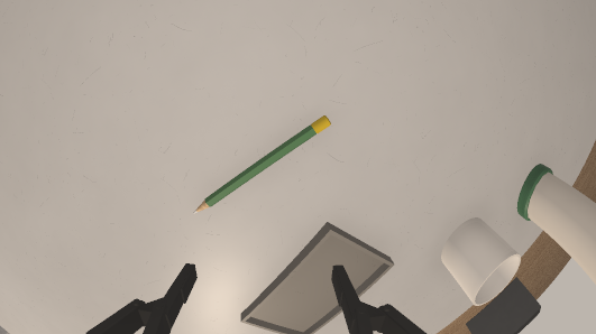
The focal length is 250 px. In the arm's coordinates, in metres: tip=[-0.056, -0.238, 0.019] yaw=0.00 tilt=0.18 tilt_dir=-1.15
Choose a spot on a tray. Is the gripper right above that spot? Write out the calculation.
Tray: at (313, 284)
Where the gripper would land: (261, 217)
Gap right in the picture ≈ 0.055 m
Gap up in the picture ≈ -0.091 m
Picture right, in the arm's axes = (cos(yaw), sin(yaw)) = (cos(0.00), sin(0.00)) = (1.000, 0.000)
Picture up, in the arm's axes = (-sin(yaw), cos(yaw)) = (0.000, 1.000)
Move = gap right × picture right + gap up × picture up = 0.055 × (1.000, 0.000) + (-0.091) × (0.000, 1.000) = (0.055, -0.091) m
Target = tip + move = (-0.056, -0.238) + (0.055, -0.091) = (-0.001, -0.329) m
Length of the move = √(0.055² + (-0.091)²) = 0.106 m
Lined up (within 0.02 m)? 0.106 ≥ 0.02, so no
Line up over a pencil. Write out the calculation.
Pencil: at (265, 161)
Where the gripper would land: (261, 217)
Gap right in the picture ≈ 0.005 m
Gap up in the picture ≈ 0.057 m
Picture right, in the arm's axes = (cos(yaw), sin(yaw)) = (cos(0.00), sin(0.00)) = (1.000, 0.000)
Picture up, in the arm's axes = (-sin(yaw), cos(yaw)) = (0.000, 1.000)
Move = gap right × picture right + gap up × picture up = 0.005 × (1.000, 0.000) + 0.057 × (0.000, 1.000) = (0.005, 0.057) m
Target = tip + move = (-0.056, -0.238) + (0.005, 0.057) = (-0.051, -0.181) m
Length of the move = √(0.005² + 0.057²) = 0.057 m
Lined up to begin with (within 0.02 m)? 0.057 ≥ 0.02, so no
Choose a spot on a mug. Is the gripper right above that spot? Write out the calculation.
Mug: at (479, 260)
Where the gripper would land: (261, 217)
Gap right in the picture ≈ 0.237 m
Gap up in the picture ≈ -0.042 m
Picture right, in the arm's axes = (cos(yaw), sin(yaw)) = (cos(0.00), sin(0.00)) = (1.000, 0.000)
Picture up, in the arm's axes = (-sin(yaw), cos(yaw)) = (0.000, 1.000)
Move = gap right × picture right + gap up × picture up = 0.237 × (1.000, 0.000) + (-0.042) × (0.000, 1.000) = (0.237, -0.042) m
Target = tip + move = (-0.056, -0.238) + (0.237, -0.042) = (0.181, -0.280) m
Length of the move = √(0.237² + (-0.042)²) = 0.241 m
Lined up (within 0.02 m)? 0.241 ≥ 0.02, so no
